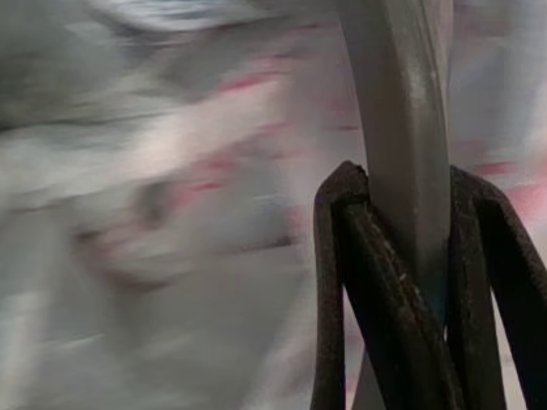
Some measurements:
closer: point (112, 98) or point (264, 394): Point (264, 394)
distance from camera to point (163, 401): 239 mm
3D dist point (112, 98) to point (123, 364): 86 mm
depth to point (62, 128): 271 mm
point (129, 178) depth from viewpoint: 269 mm
